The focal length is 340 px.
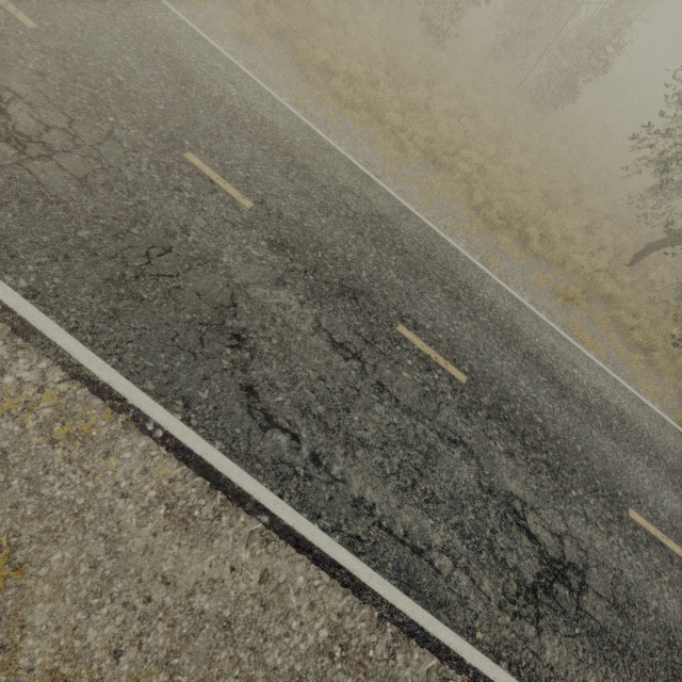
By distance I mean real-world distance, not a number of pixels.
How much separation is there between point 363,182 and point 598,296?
28.0ft

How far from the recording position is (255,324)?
521cm

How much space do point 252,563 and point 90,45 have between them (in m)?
9.36

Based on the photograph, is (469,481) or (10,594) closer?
(10,594)

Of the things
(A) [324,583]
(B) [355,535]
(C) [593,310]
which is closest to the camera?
(A) [324,583]

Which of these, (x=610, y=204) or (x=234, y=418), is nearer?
(x=234, y=418)

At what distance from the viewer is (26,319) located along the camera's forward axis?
4121 millimetres

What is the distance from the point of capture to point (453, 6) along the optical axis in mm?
14453

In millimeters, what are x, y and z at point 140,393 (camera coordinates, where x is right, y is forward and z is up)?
(-2494, 4234, -655)

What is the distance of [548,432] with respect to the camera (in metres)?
6.68

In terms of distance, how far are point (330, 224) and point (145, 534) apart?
5.83m

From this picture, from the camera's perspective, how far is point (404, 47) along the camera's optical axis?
13906mm

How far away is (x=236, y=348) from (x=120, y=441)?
5.81ft

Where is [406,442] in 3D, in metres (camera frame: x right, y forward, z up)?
(1.02, 5.33, -1.59)

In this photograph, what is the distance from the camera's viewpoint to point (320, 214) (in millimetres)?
6914

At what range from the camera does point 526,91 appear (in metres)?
18.0

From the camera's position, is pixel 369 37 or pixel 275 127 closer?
pixel 275 127

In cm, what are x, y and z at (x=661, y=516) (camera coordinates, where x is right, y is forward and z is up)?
(647, 689, -354)

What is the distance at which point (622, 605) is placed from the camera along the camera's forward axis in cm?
556

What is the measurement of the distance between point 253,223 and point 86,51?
4.59 meters

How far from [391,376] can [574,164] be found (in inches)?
663

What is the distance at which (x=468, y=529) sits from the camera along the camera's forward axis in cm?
511

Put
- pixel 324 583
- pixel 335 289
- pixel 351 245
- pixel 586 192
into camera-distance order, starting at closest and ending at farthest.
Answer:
pixel 324 583
pixel 335 289
pixel 351 245
pixel 586 192
